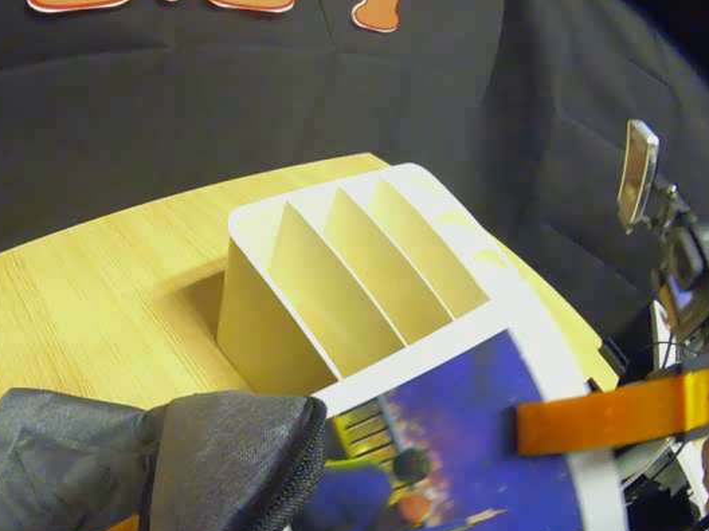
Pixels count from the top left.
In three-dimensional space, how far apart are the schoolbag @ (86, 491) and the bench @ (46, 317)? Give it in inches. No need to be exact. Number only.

11

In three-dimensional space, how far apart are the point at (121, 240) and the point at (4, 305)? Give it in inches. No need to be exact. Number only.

8

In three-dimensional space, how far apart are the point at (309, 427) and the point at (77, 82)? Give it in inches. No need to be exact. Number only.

20

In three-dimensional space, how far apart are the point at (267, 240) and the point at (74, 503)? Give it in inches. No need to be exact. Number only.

14

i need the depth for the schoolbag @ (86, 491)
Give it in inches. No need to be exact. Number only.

10

